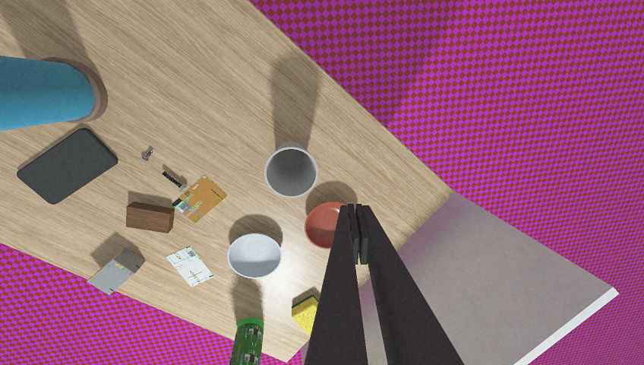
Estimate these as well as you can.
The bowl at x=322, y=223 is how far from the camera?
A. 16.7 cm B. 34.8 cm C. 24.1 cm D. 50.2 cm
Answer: D
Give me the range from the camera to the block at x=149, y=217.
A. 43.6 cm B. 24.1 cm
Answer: A
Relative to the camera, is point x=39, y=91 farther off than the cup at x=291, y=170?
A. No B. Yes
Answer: A
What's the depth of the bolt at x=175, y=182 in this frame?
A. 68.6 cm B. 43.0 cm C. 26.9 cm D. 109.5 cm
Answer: B
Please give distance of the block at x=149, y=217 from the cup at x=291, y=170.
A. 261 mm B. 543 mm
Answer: A
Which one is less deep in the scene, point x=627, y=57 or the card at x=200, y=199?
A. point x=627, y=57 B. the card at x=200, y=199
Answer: B
